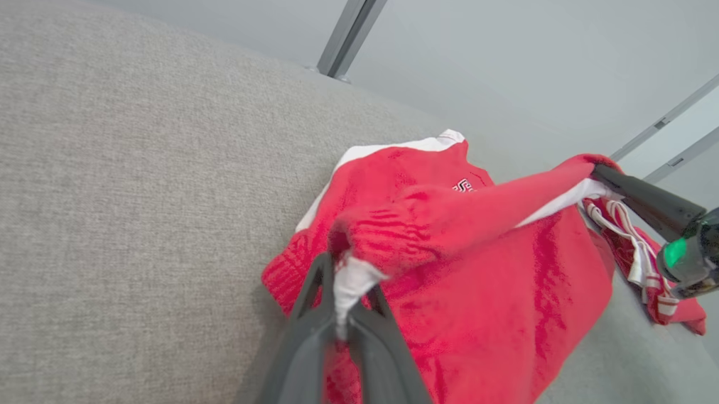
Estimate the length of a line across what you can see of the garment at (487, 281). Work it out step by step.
Actual span ≈ 17.6 cm
Endpoints: (333, 174), (576, 343)
Span in pixels = √((576 - 333)² + (343 - 174)²) = 296 px
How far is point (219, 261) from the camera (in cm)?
16.1
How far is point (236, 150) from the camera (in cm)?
21.2
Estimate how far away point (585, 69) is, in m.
0.78
